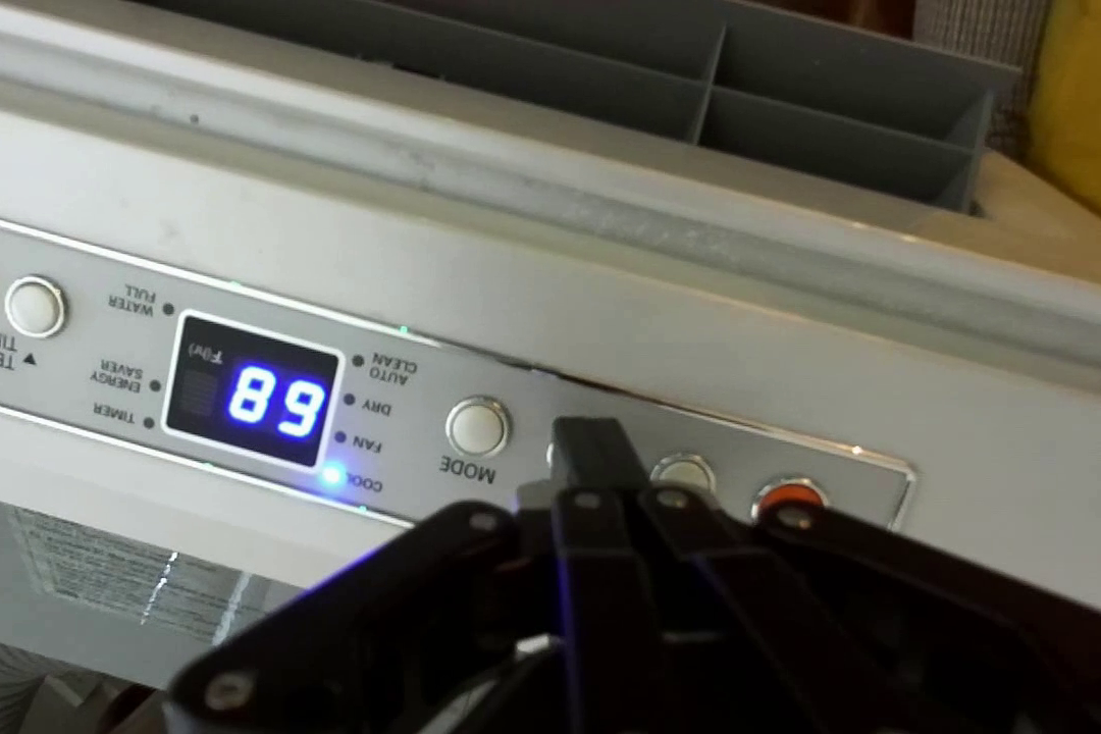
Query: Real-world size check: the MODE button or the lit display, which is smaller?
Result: MODE button
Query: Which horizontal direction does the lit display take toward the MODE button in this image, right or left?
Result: right
